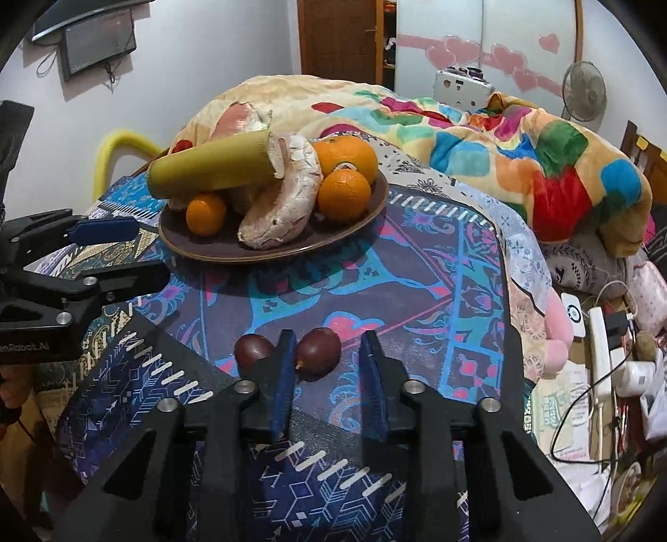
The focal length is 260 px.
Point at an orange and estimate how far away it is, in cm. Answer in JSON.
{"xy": [344, 196], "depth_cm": 15.4}
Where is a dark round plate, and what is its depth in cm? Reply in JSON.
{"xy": [223, 247], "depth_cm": 16.7}
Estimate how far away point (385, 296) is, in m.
0.148
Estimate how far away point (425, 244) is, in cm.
17.5
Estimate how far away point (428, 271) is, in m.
0.158
